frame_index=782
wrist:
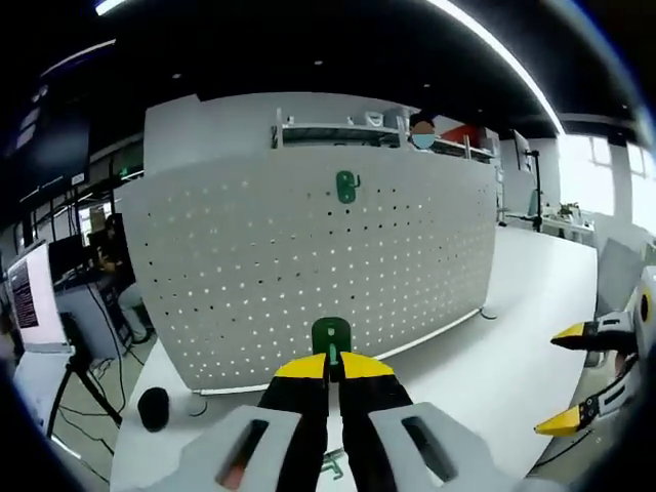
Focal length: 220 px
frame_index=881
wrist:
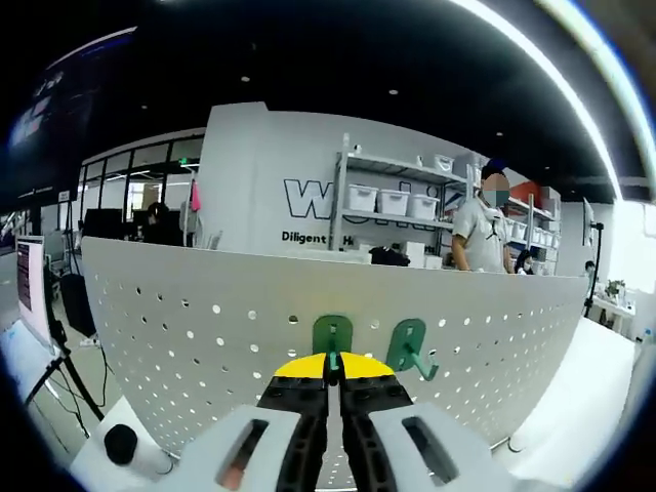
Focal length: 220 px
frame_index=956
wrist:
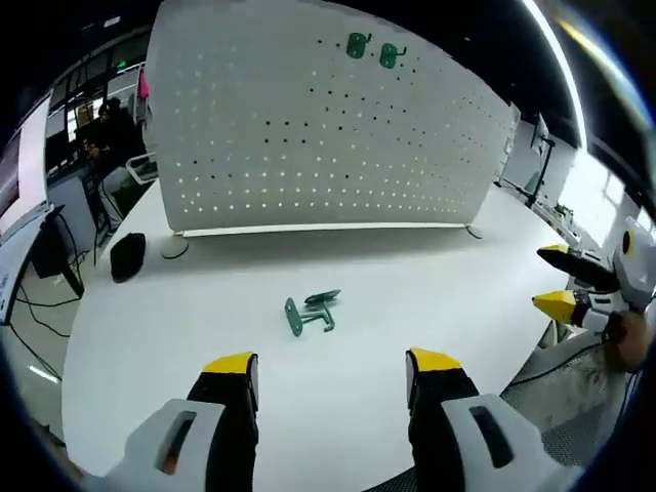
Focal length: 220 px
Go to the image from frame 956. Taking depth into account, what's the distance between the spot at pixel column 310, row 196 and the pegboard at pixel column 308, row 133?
0.102m

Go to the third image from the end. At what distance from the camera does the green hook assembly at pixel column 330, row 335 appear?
0.129m

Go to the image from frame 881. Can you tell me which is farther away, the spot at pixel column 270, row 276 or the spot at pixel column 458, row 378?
The spot at pixel column 458, row 378

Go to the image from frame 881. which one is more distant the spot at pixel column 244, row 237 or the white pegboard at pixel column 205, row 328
The spot at pixel column 244, row 237

